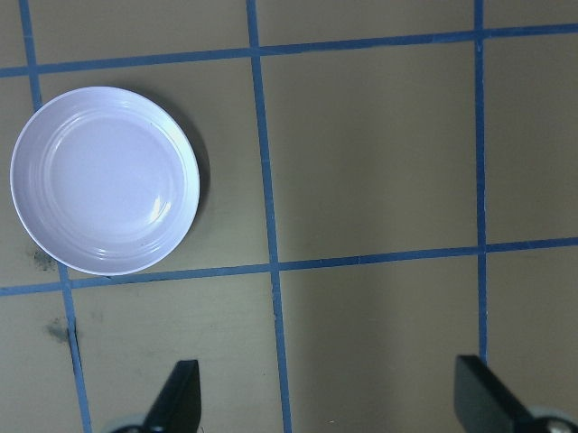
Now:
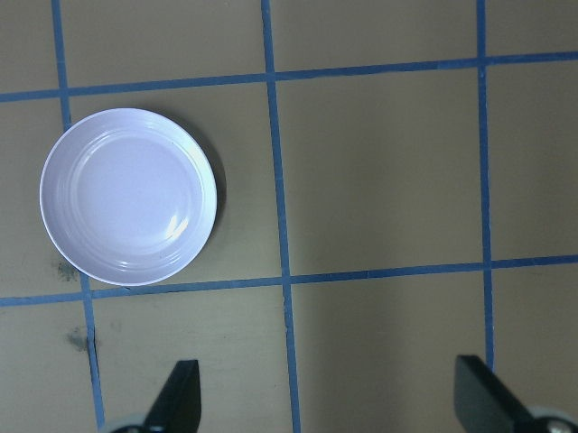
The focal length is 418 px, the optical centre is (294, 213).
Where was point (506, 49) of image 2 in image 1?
[504, 21]
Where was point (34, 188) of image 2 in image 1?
[5, 172]
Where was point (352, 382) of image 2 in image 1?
[343, 370]
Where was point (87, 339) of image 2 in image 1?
[67, 330]
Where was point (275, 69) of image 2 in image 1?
[260, 44]
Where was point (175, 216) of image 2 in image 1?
[157, 200]
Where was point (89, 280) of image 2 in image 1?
[67, 269]
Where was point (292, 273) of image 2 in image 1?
[280, 260]
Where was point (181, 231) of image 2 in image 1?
[162, 217]
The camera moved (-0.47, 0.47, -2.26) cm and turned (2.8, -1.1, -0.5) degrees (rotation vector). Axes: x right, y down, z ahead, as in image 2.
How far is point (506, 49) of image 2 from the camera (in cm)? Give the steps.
Same point in image 1: (504, 21)
Lens distortion: small
Corrected for the turn = (504, 21) rotated by (-2.8, 1.1, 0.5) degrees = (511, 45)
Shift in x = 511 − 506 = 5 px, too small to triangulate
Depth ≈ 48.0 cm
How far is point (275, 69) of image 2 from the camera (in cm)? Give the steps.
Same point in image 1: (260, 44)
Lens distortion: small
Corrected for the turn = (260, 44) rotated by (-2.8, 1.1, 0.5) degrees = (270, 67)
Shift in x = 270 − 275 = -5 px, too small to triangulate
Depth ≈ 48.3 cm
